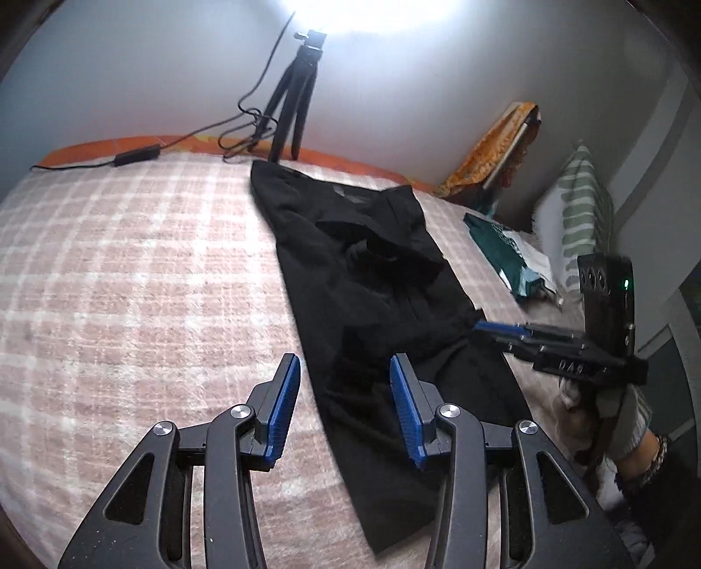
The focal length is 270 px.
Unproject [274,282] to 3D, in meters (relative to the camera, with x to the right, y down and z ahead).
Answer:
(-0.057, -0.006, 0.211)

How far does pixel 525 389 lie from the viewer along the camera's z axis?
0.25 m

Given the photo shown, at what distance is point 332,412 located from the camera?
0.16 meters

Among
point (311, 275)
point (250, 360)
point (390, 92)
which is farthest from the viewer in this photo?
point (390, 92)

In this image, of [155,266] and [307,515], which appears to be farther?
[155,266]

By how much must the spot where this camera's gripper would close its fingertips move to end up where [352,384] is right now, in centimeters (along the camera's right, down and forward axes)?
(0.5, 3.0, 4.5)

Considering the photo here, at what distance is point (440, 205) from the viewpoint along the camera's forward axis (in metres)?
0.47

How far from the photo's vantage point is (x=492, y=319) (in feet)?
1.00

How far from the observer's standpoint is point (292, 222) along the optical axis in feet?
0.78

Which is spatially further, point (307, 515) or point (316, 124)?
point (316, 124)

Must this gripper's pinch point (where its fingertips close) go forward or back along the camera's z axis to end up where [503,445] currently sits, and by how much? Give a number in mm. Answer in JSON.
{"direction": "back", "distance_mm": 67}

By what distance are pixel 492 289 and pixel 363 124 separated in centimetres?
34.3

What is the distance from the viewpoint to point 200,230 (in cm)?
21.3

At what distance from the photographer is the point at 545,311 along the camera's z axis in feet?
1.34

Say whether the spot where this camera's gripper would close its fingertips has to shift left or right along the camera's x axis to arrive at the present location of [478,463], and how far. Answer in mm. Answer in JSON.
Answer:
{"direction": "right", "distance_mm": 35}

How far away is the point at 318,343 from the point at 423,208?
13.24 inches

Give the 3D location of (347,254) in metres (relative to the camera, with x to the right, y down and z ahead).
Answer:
(0.002, -0.032, 0.246)

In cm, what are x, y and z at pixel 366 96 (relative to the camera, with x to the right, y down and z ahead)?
(3.5, -31.6, 35.7)

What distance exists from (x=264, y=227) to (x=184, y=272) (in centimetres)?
9.2

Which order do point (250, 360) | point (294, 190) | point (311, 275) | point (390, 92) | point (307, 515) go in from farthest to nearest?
point (390, 92), point (294, 190), point (311, 275), point (250, 360), point (307, 515)

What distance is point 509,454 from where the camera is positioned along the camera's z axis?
0.06 metres

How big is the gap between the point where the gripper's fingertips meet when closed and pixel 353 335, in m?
0.06

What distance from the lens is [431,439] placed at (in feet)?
0.23

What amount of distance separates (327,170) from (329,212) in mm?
136

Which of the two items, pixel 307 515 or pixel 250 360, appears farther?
pixel 250 360

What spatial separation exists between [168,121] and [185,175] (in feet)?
0.51

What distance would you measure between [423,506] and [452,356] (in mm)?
136
